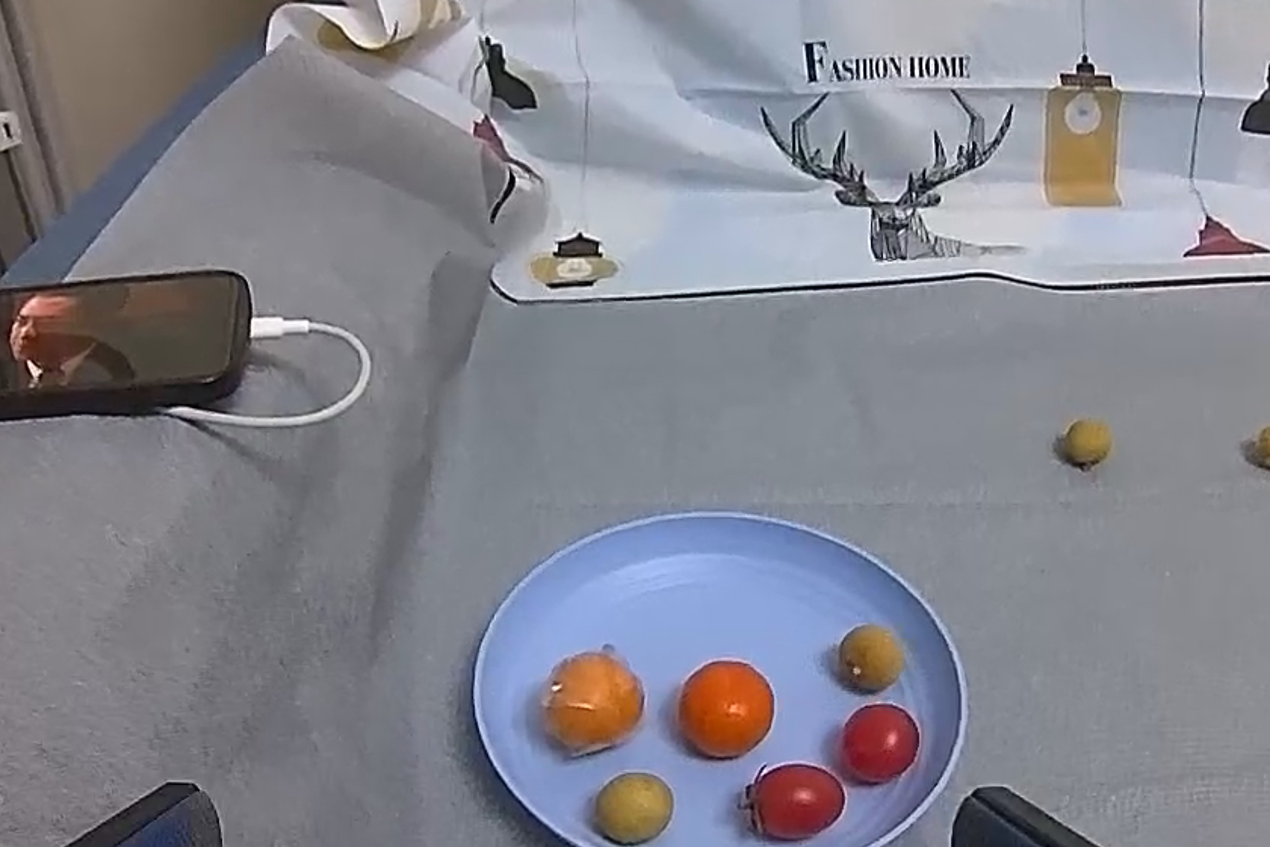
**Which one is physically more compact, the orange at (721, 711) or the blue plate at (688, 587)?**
the orange

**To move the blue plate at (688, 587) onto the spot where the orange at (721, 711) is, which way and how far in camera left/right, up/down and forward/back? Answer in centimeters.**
0.7 cm to the right, 4.3 cm down, 7.5 cm back

